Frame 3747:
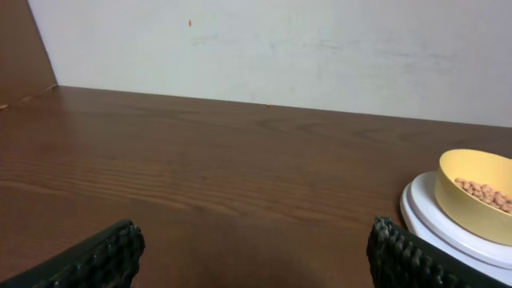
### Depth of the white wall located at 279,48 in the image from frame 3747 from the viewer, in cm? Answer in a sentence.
That's 55.3 cm.

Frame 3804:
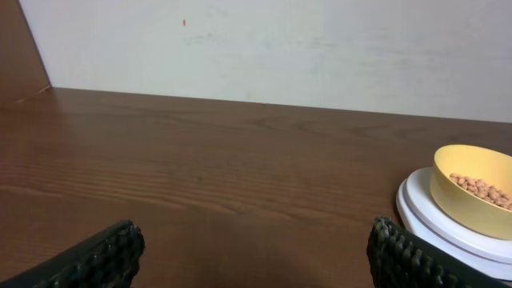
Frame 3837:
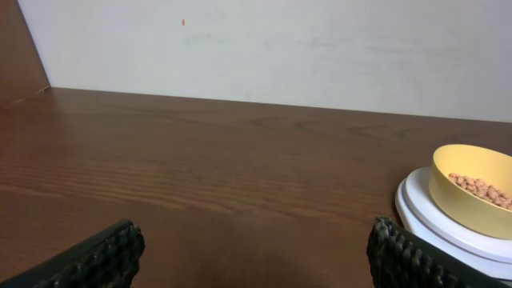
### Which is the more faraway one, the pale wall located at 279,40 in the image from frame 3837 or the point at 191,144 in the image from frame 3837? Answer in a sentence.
The pale wall located at 279,40 in the image from frame 3837 sits farther back.

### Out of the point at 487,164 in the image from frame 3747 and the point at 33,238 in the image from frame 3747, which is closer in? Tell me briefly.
the point at 33,238 in the image from frame 3747

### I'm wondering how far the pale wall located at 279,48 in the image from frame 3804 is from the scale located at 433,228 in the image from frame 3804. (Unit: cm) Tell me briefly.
Roughly 42.8 cm.

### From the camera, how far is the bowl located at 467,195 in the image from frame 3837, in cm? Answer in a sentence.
It's roughly 25.2 cm from the lens.

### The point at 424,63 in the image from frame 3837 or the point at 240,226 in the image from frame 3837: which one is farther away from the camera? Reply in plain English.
The point at 424,63 in the image from frame 3837, by depth.

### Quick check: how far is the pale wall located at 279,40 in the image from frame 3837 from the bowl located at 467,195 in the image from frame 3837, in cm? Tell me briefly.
Roughly 42.9 cm in a straight line.

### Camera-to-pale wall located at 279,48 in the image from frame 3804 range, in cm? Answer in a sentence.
It's about 55.3 cm away.

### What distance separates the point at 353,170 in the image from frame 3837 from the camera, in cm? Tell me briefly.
About 41.2 cm.

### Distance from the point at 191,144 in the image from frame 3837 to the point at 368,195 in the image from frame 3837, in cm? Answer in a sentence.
It's about 29.5 cm.

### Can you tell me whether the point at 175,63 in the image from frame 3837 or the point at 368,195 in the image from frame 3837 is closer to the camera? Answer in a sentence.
The point at 368,195 in the image from frame 3837 is in front.

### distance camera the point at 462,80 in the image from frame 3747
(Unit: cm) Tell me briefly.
Maybe 55.8 cm.

